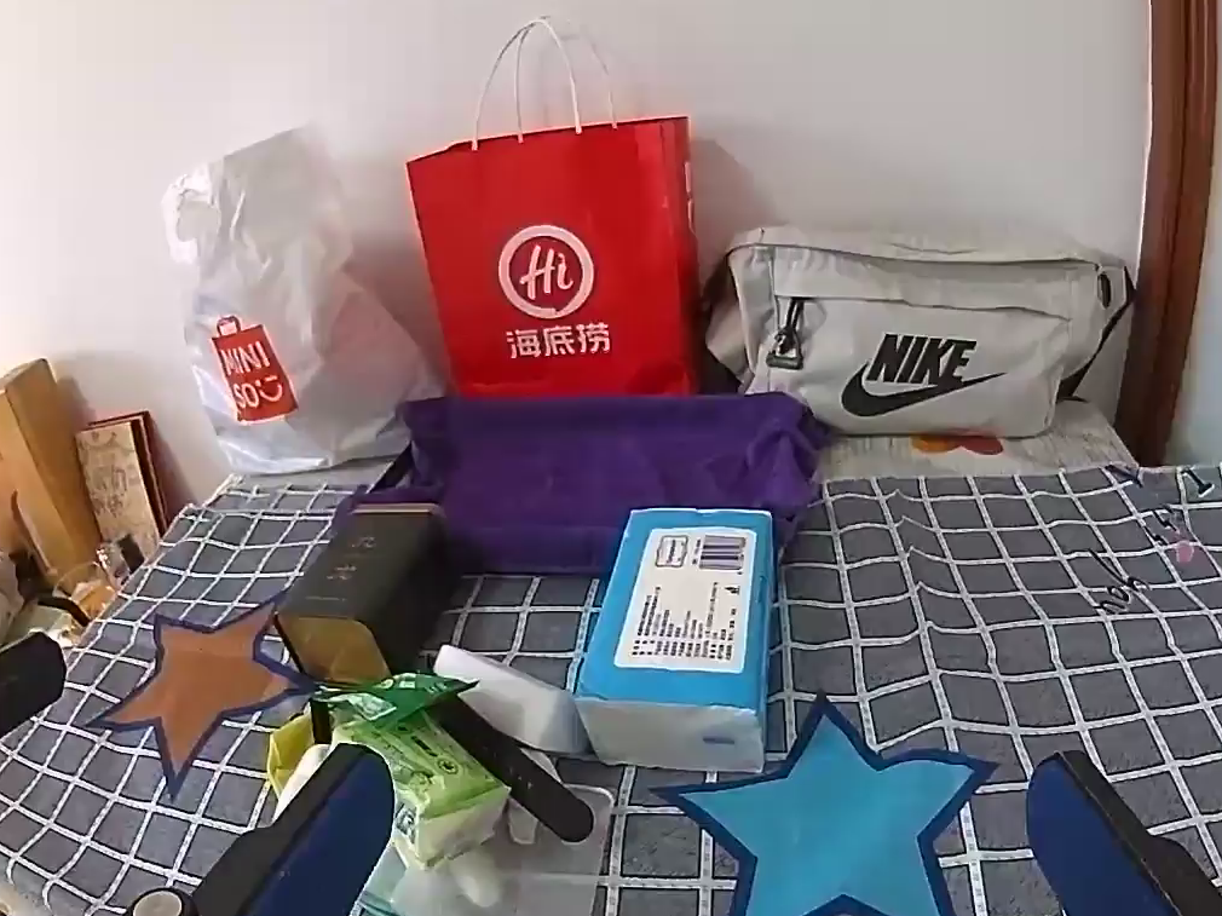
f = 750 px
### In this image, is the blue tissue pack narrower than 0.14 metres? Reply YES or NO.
YES

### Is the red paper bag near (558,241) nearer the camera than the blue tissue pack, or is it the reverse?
blue tissue pack

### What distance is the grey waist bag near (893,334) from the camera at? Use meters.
0.596

